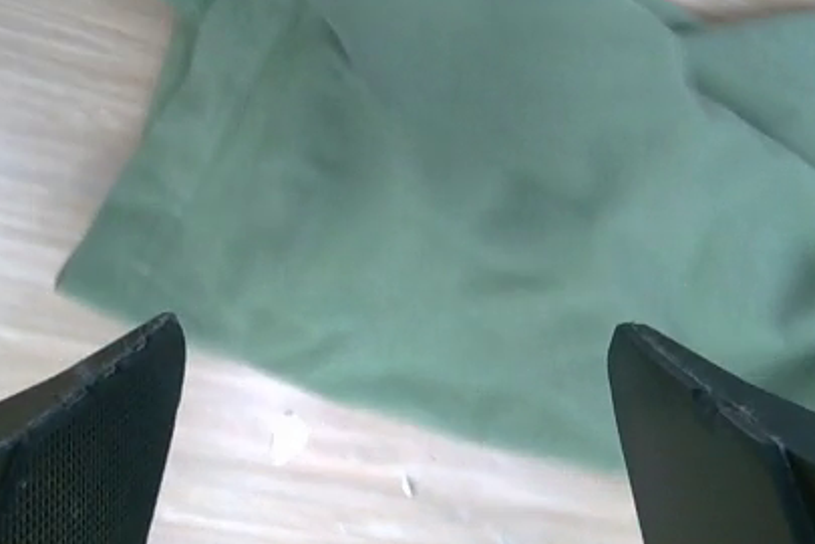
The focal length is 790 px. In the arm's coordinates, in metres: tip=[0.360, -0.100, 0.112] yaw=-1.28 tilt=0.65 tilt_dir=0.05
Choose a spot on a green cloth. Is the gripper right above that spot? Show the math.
Green cloth: pixel (331, 142)
Spot straight below the gripper: (354, 227)
Offset right in the picture ≈ -0.006 m
Offset up in the picture ≈ 0.025 m
Picture right, in the arm's axes = (cos(yaw), sin(yaw)) = (cos(-1.28), sin(-1.28)) = (0.287, -0.958)
Picture up, in the arm's axes = (-sin(yaw), cos(yaw)) = (0.958, 0.287)
Move = offset right × picture right + offset up × picture up = -0.006 × (0.287, -0.958) + 0.025 × (0.958, 0.287) = (0.022, 0.013) m
Target = tip + move = (0.360, -0.100) + (0.022, 0.013) = (0.382, -0.087) m
Distance to move = √(0.022² + 0.013²) = 0.026 m
Lined up (within 0.02 m)? 0.026 ≥ 0.02, so no
